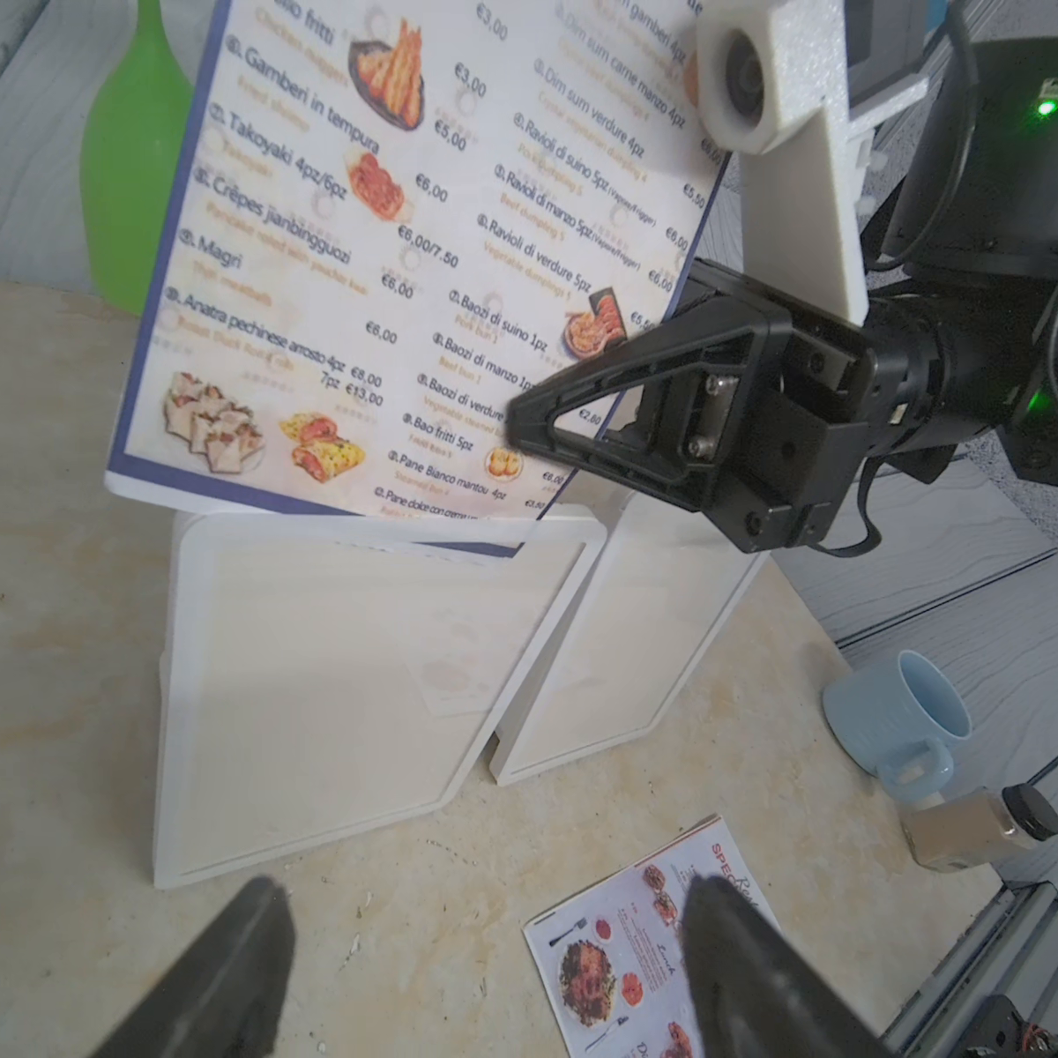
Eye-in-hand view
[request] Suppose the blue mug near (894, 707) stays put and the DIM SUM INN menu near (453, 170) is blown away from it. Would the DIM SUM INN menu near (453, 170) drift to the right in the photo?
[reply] no
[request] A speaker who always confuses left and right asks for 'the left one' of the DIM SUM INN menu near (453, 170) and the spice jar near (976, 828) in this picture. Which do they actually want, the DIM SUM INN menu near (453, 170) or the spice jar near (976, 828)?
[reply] the spice jar
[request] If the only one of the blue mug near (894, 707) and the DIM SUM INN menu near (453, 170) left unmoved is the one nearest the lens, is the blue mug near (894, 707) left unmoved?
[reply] no
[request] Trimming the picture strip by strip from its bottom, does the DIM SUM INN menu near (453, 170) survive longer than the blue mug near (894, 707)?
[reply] yes
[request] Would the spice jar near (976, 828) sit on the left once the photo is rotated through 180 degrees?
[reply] yes
